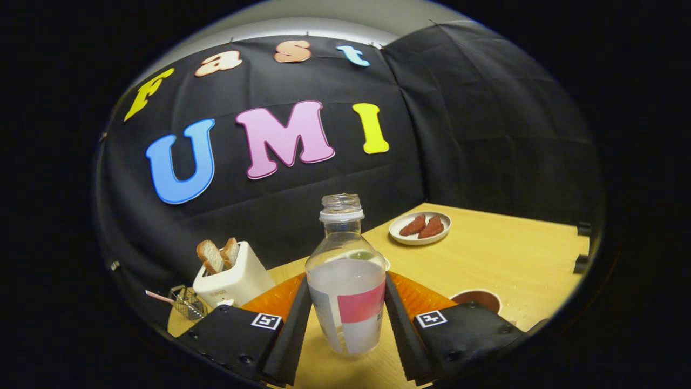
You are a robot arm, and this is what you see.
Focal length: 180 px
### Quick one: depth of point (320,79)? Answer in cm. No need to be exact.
Somewhere near 66 centimetres.

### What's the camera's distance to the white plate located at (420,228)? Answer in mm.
Close to 535 millimetres.

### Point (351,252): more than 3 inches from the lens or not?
yes

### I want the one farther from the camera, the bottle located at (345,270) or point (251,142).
The farther one is point (251,142).

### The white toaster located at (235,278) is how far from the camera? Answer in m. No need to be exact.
That's 0.21 metres.

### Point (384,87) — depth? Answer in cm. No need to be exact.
It's 89 centimetres away.

